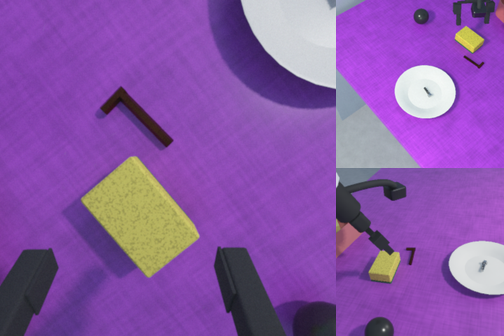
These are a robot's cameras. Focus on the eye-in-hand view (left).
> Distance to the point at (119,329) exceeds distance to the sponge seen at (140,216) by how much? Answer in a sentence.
The additional distance from the camera to the point at (119,329), beyond the sponge seen at (140,216), is 1.7 inches.
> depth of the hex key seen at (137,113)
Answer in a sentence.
In camera coordinates, the hex key seen at (137,113) has a depth of 7.6 inches.
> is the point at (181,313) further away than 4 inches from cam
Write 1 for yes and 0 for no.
1
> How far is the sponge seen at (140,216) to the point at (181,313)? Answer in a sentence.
As the crow flies, the sponge seen at (140,216) to the point at (181,313) is 4.7 inches.
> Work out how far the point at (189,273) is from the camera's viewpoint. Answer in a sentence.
By my estimate, the point at (189,273) is 8.4 inches from the camera.
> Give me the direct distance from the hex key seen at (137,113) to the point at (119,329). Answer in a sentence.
Between the hex key seen at (137,113) and the point at (119,329), the distance is 8.5 inches.
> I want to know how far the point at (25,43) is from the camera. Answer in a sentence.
The camera sees the point at (25,43) at a depth of 7.6 inches.
